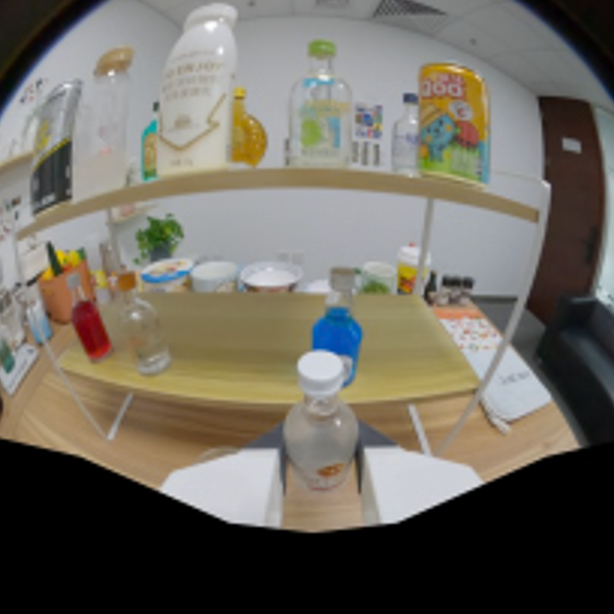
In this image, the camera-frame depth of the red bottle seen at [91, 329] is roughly 0.203 m.
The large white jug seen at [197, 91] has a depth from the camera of 0.103 m.
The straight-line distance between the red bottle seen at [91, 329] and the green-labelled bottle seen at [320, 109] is 0.282 m.
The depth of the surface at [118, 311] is 0.317 m.
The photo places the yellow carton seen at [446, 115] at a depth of 0.113 m.
